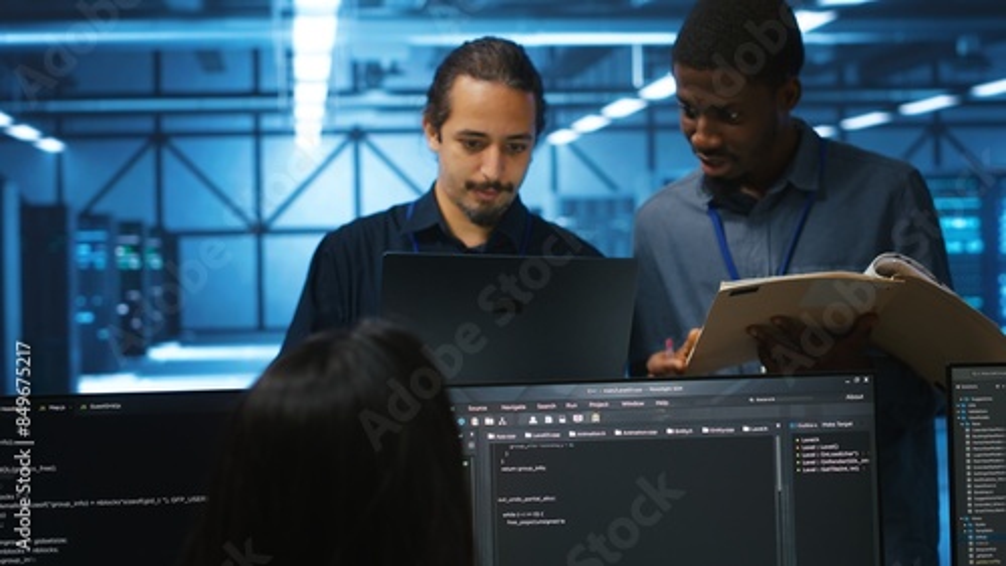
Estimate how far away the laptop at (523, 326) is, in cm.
175.6
